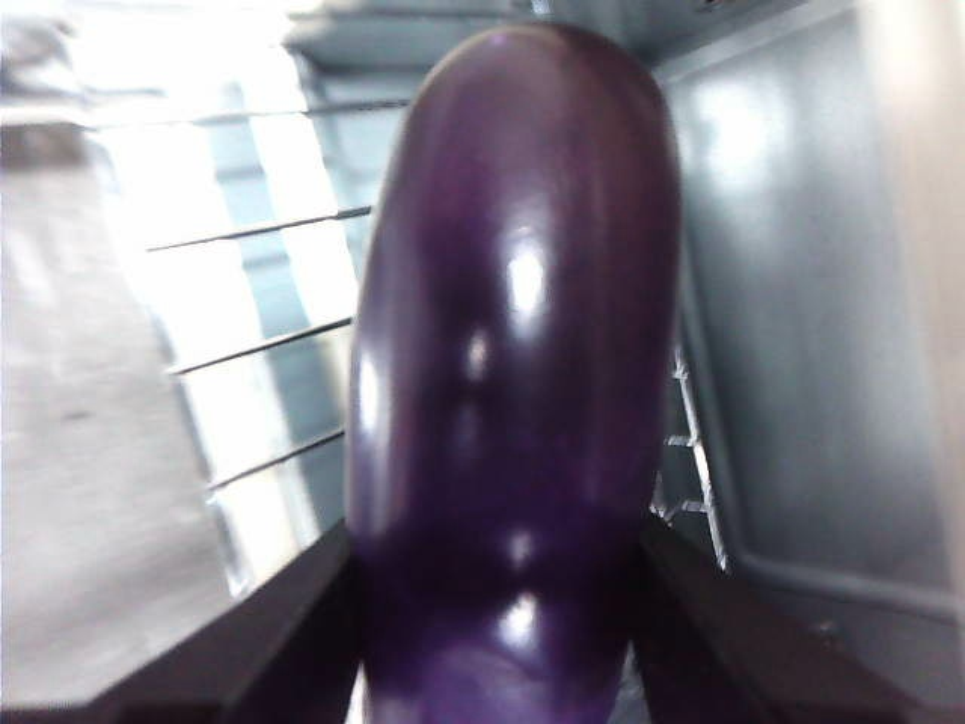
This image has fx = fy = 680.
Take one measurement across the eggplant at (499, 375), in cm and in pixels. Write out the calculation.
Actual size ≈ 4.1 cm
Endpoints: (352, 365), (661, 388)
Size in pixels = √((661 - 352)² + (388 - 365)²) = 310 px
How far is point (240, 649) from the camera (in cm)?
7.5
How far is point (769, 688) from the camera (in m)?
0.067
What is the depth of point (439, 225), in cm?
7.9
